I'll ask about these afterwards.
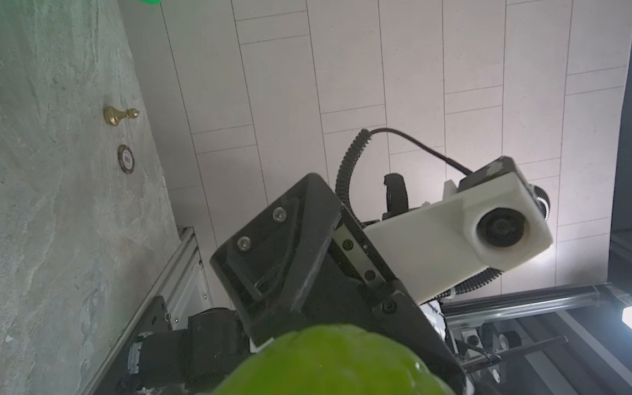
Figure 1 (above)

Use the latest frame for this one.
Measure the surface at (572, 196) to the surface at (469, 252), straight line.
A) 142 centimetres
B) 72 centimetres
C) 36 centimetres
B
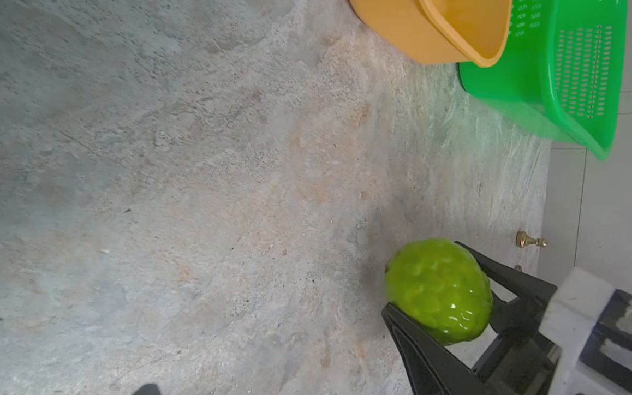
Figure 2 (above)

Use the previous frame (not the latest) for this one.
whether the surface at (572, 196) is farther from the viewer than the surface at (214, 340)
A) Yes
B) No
A
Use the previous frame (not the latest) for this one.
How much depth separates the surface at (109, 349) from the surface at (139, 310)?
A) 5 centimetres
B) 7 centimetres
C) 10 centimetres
B
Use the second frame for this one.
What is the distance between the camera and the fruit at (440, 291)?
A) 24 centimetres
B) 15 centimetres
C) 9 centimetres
A
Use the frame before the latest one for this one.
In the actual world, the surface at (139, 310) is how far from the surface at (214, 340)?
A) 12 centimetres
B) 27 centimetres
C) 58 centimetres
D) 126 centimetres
A
